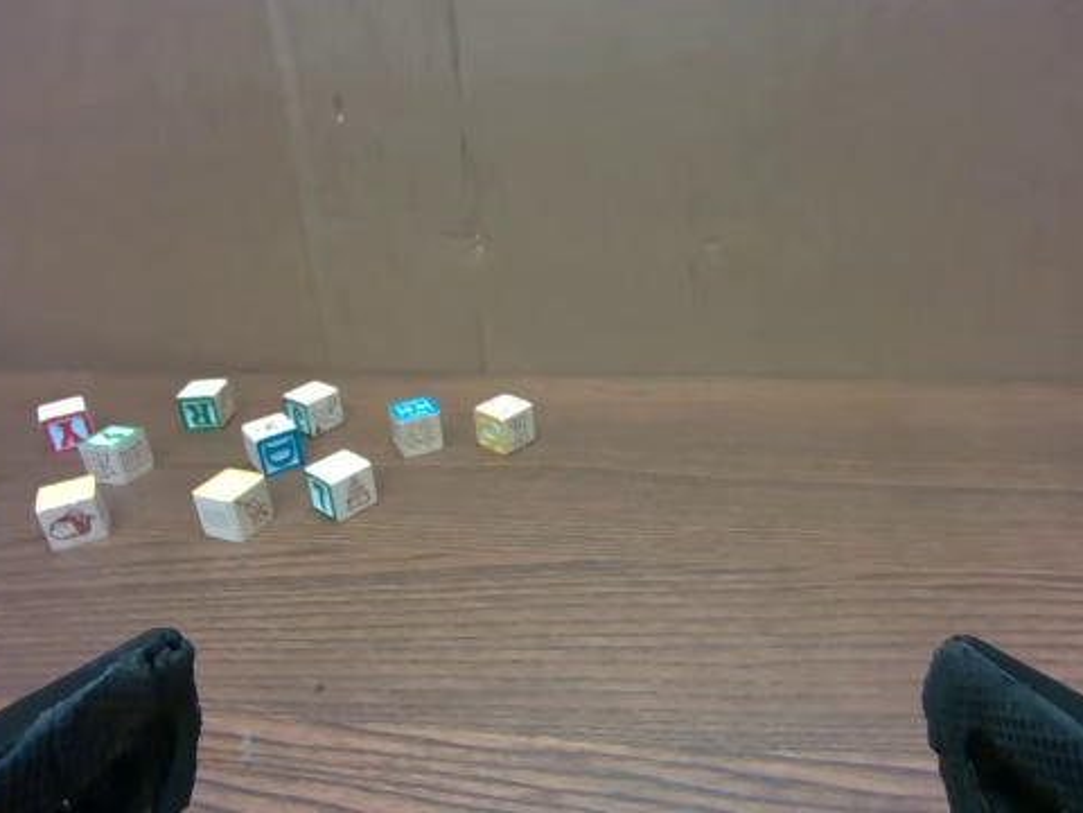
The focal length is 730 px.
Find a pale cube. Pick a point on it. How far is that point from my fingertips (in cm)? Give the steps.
Where the fingertips would meet: pixel (576, 672), depth: about 9.5 cm
Pale cube: pixel (71, 509), depth: about 43.6 cm
Forward = object depth - fingertip depth = 43.6 - 9.5 = 34.1 cm
Right of the fingertips: about -30.4 cm
Down from the fingertips: about 2.9 cm
Total distance = sqrt(forward^2 + right^2 + down^2) = sqrt(34.1^2 + (-30.4)^2 + 2.9^2) = 45.8 cm
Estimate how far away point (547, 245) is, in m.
0.59
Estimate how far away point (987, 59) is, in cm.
49.8
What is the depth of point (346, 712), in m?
0.32
